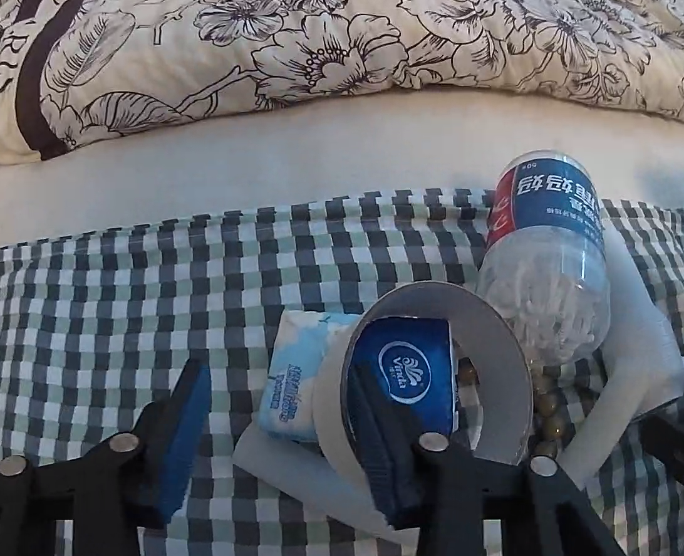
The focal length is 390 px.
What is the depth value of the checked cloth @ (x=41, y=319) in centimetres?
Answer:
16.3
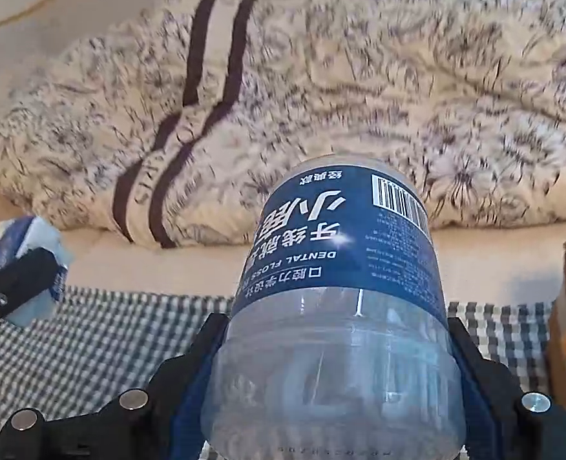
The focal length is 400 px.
What is the depth value of the tissue pack @ (x=26, y=241) in centimetres?
Answer:
15.8
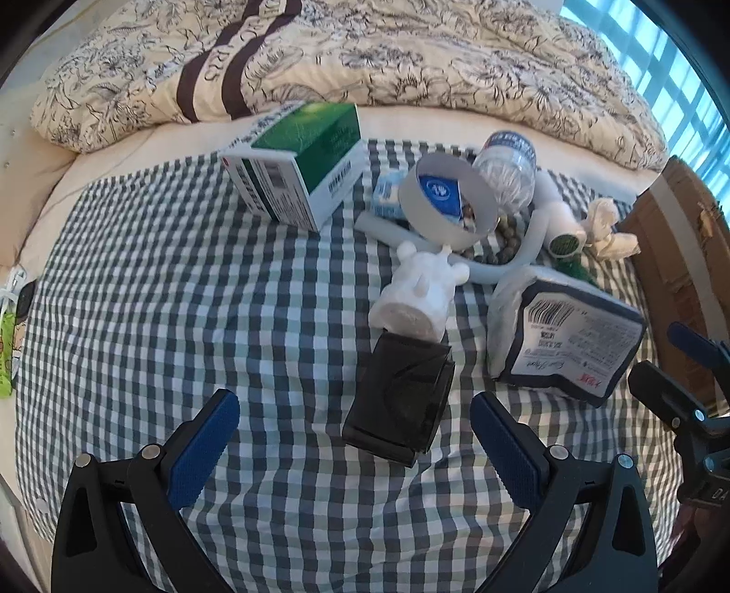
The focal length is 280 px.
What is the depth value of the black flat pouch @ (x=402, y=402) in centimetres?
Answer:
13.7
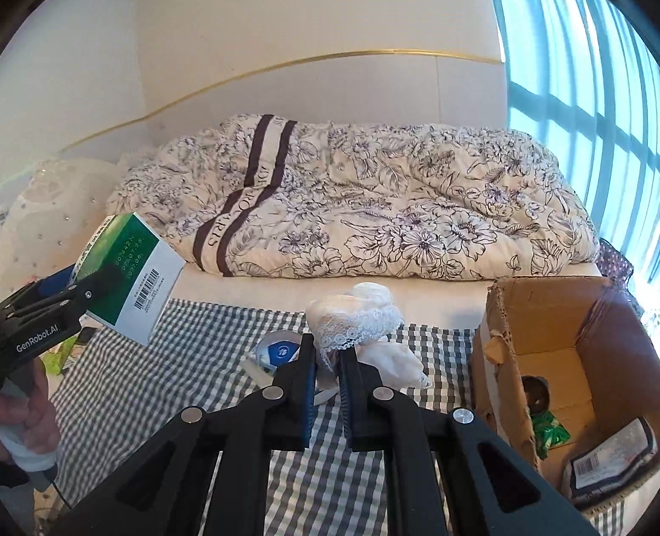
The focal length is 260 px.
What is the depth value of the floral duvet @ (x=369, y=201) in centimetres?
Answer:
64.2
